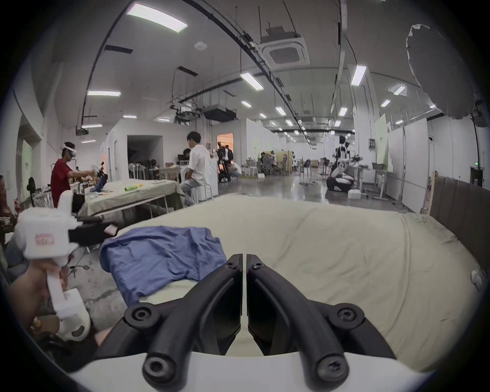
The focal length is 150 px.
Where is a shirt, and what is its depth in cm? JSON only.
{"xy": [199, 158], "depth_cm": 198.5}
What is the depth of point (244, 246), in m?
0.523
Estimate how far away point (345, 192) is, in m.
3.341
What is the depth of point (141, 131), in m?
5.186
